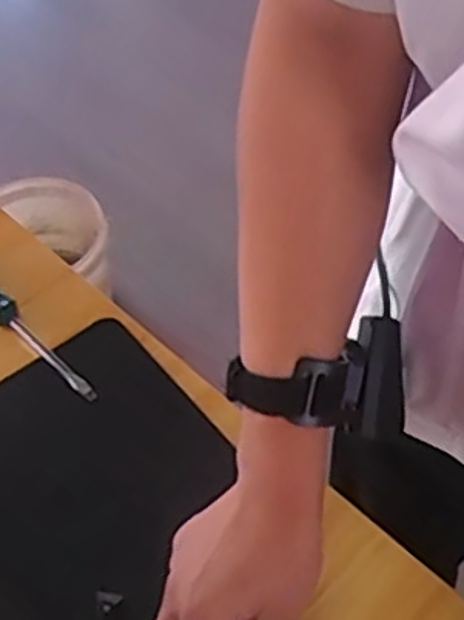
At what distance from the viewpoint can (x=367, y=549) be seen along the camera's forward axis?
566 mm

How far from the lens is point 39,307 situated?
2.268 ft

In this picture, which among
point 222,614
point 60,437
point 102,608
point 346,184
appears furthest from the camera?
point 60,437

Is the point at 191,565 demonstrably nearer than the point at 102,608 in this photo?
Yes

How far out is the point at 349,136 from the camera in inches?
15.88

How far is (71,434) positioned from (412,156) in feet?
1.155

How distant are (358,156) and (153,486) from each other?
0.278 metres

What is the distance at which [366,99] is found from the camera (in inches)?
15.53

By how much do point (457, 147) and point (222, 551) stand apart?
0.872 ft

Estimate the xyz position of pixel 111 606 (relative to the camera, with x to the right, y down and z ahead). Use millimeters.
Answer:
(-72, 178, 538)

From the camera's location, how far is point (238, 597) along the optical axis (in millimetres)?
468

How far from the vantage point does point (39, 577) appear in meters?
0.542

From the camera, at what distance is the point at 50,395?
64.1cm

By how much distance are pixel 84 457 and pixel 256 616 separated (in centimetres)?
18.2

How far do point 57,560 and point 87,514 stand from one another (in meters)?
0.034

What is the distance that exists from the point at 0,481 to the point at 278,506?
21.5cm

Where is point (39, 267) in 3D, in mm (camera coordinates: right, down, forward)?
(-159, -36, 716)

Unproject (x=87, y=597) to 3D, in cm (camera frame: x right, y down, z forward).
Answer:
(-8.7, 17.3, 53.8)

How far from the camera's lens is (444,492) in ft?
2.791

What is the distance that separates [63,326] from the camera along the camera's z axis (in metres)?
0.678

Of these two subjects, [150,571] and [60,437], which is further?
[60,437]

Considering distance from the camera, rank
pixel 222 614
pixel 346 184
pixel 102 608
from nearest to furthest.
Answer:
pixel 346 184 < pixel 222 614 < pixel 102 608

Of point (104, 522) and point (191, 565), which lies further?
point (104, 522)
